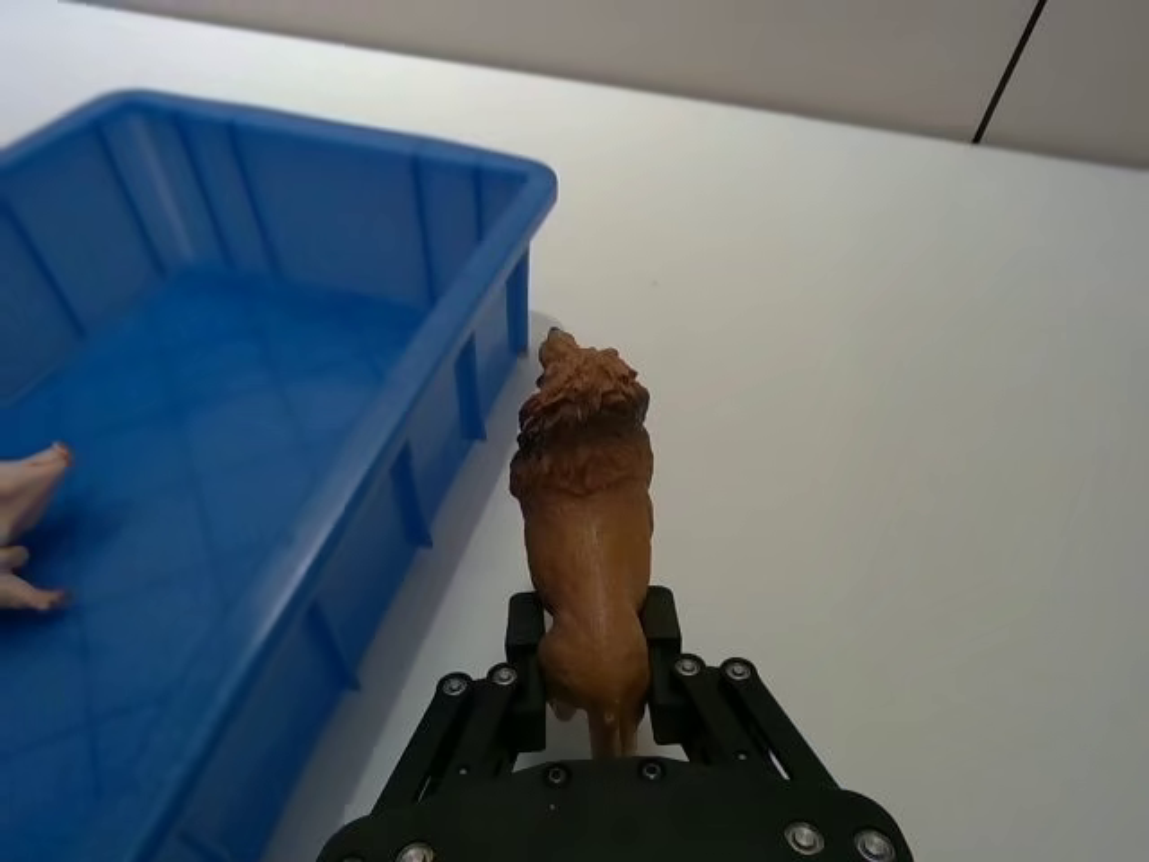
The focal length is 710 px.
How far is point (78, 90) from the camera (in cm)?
42.3
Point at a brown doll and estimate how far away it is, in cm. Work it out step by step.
Position in the image: (584, 458)
Opposite edges: (581, 347), (581, 708)
Span in pixels = 708 - 347 = 361 px
True span ≈ 8.1 cm
Depth = focal length × true span / span in pixels = 710 × 8.1 / 361 = 15.9 cm
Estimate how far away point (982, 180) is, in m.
0.398
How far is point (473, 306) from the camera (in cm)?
19.2
